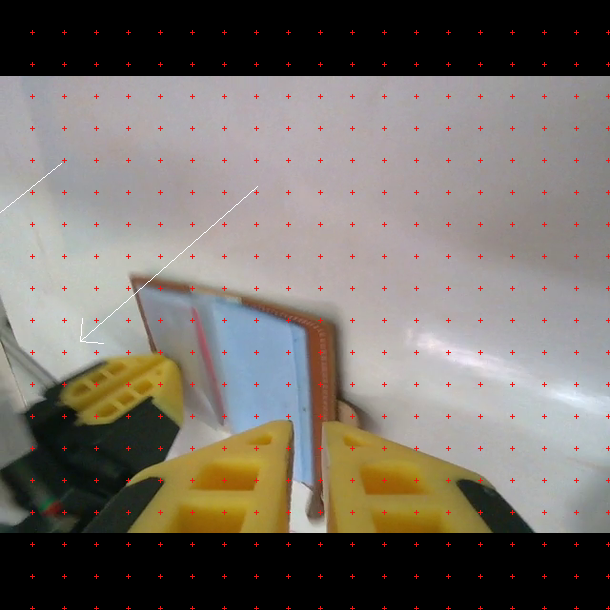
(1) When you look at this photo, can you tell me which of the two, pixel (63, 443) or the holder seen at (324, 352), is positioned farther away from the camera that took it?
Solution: pixel (63, 443)
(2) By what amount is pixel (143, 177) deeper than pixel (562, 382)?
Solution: 9.9 centimeters
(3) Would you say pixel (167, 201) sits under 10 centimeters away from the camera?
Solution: no
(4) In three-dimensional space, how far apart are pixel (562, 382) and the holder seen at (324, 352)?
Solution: 8.7 centimeters
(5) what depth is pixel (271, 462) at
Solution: 7.0 centimeters
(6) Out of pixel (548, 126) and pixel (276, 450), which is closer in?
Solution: pixel (276, 450)
